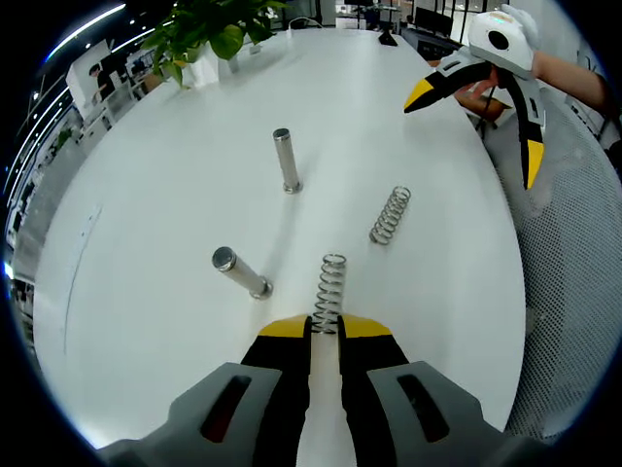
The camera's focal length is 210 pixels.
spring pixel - column 329, row 290
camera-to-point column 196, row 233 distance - 0.161 m
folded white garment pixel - not in view
